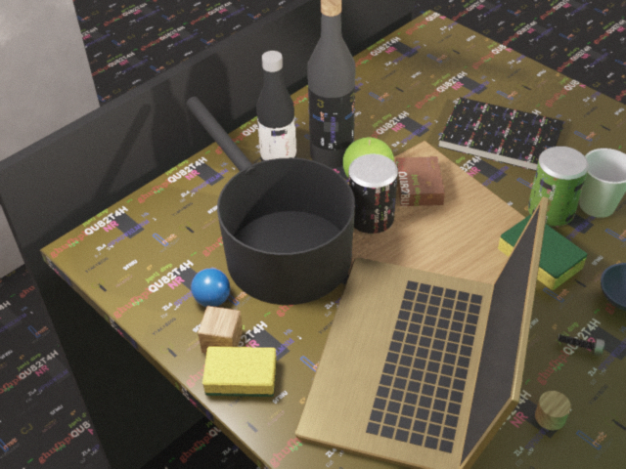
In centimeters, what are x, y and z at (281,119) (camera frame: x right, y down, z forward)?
(-5.0, -18.1, 133.3)

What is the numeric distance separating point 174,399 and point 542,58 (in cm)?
192.1

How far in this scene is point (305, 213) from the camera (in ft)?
4.490

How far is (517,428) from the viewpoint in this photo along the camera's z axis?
1.099 metres

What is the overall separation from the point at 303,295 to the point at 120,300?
27.4 cm

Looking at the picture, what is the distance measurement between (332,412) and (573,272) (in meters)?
0.434

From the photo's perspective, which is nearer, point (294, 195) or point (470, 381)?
point (470, 381)

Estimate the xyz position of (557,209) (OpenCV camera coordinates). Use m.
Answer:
(0.378, -0.039, 1.312)

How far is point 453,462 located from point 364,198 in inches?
16.50

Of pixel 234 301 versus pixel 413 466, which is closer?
pixel 413 466

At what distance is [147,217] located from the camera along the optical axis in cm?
137.6

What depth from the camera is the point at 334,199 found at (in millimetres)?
1311

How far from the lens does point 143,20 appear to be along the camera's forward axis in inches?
130.70

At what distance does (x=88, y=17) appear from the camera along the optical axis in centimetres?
334.2

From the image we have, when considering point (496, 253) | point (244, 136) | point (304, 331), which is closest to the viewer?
point (304, 331)

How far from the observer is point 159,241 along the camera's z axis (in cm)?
133.8

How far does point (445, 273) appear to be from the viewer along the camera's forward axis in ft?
4.205
